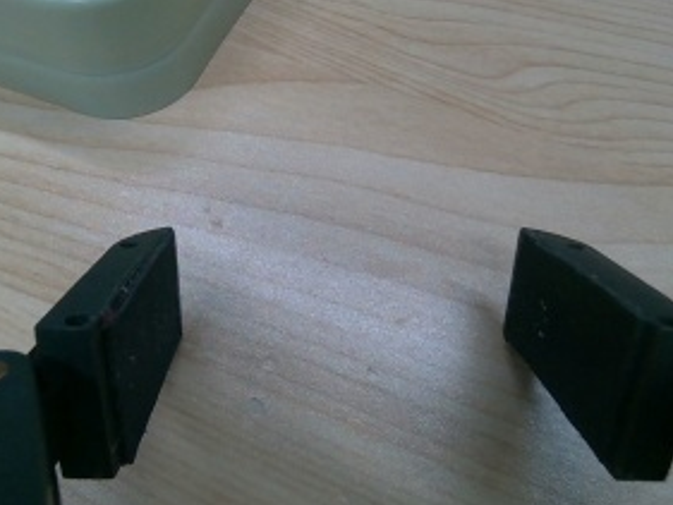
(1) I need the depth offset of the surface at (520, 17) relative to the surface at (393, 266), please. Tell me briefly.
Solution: by 0.041 m
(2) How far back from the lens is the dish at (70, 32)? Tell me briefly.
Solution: Maybe 0.107 m.
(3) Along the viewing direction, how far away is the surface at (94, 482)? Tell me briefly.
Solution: Maybe 0.089 m.
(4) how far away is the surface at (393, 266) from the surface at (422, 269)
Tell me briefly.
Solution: About 0.006 m apart.
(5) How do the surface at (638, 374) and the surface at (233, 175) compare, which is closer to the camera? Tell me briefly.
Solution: The surface at (638, 374) sits closer.
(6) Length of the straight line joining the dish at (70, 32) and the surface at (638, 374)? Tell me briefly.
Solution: approx 0.120 m
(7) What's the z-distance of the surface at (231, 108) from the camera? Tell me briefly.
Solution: Approximately 0.133 m.
